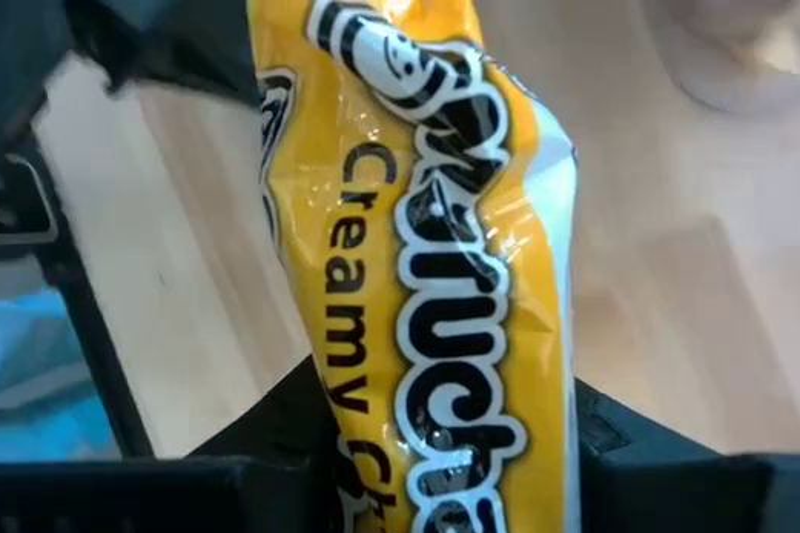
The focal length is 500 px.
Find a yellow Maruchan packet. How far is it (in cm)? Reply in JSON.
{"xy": [421, 162], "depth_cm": 6.0}
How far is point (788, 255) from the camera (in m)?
0.171
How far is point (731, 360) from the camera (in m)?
0.179
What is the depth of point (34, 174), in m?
0.245
